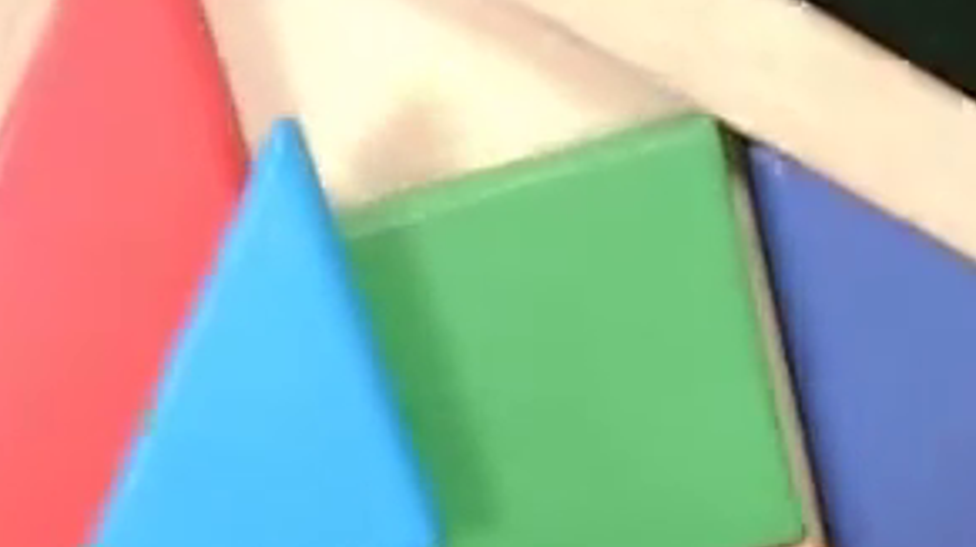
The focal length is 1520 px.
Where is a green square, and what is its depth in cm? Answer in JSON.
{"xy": [571, 330], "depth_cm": 12.6}
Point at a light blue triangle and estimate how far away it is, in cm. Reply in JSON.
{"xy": [273, 481], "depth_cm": 12.4}
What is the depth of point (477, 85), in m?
0.125
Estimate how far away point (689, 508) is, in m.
0.130
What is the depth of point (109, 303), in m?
0.126
